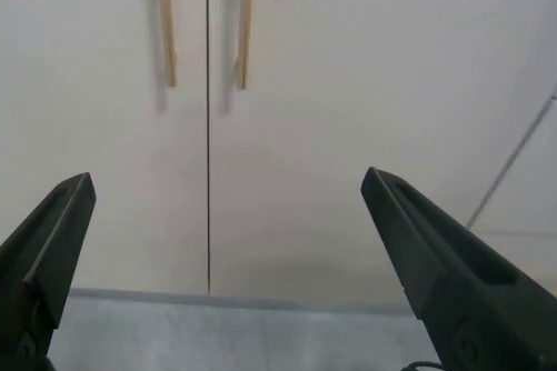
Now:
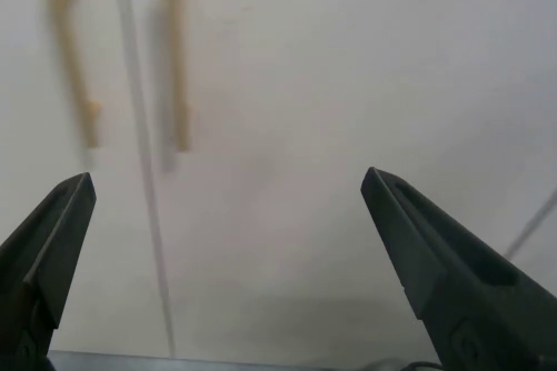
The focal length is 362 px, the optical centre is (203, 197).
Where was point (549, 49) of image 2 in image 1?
out of view
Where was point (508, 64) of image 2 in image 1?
out of view
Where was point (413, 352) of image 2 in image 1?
hidden
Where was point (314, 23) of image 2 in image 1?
out of view
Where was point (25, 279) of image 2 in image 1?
on the gripper
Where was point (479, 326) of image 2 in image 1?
on the gripper
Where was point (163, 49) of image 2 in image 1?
out of view
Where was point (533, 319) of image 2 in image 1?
on the gripper
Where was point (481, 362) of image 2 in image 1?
on the gripper
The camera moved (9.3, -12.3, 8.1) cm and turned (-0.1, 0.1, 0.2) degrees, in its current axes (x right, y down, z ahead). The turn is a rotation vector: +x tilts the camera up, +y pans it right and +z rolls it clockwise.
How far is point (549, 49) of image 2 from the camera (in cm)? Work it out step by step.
In image 1: out of view, so can't triangulate
Estimated depth ≈ 25.2 cm
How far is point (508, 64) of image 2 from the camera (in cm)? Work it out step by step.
In image 1: out of view, so can't triangulate
Estimated depth ≈ 26.0 cm
